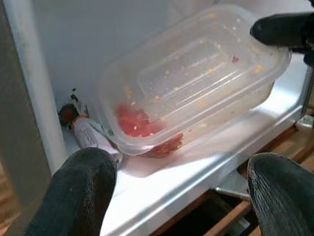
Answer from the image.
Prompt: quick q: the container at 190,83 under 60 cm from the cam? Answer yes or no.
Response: Yes

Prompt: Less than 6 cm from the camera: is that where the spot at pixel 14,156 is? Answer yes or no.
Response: No

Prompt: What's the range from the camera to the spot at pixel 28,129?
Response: 12.2 cm, roughly.

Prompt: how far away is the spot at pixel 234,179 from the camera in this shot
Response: Maybe 30.1 cm.

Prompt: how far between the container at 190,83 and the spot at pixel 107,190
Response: roughly 24.5 cm

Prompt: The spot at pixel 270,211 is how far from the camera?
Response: 8.4 cm.

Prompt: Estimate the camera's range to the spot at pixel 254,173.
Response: 9.6 cm or so.

